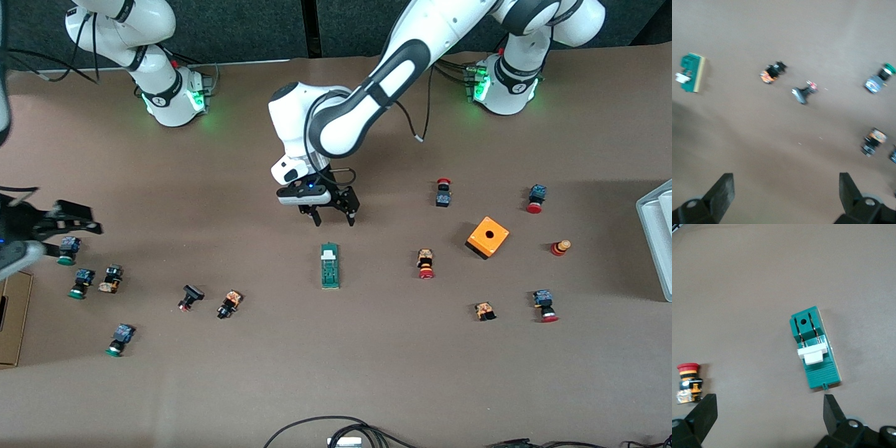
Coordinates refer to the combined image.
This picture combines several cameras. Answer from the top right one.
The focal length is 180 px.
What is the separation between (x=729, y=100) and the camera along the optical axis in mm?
606

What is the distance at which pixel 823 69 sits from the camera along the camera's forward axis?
50.2 centimetres

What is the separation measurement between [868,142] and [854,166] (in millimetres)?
92

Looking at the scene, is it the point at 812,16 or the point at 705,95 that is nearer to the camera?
the point at 812,16

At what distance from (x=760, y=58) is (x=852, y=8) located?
11.42 inches

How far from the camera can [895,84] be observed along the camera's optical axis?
453 mm

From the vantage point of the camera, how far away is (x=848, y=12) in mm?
463

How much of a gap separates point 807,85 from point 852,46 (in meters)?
0.160

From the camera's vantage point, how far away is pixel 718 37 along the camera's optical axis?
583 millimetres

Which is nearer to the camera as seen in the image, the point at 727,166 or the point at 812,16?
the point at 812,16

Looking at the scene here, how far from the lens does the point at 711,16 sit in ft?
1.902

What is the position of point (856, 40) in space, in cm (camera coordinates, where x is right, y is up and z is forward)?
(19.4, 19.0, 46.6)

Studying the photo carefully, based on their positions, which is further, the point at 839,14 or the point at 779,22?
the point at 779,22

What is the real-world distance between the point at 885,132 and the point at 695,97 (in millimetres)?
616

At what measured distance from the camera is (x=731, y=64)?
584 mm

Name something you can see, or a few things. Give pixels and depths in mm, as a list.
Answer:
- switch [691, 72]: 594 mm

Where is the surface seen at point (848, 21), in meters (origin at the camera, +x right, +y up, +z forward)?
(0.172, 0.240, 0.465)

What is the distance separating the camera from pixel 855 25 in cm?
46.1
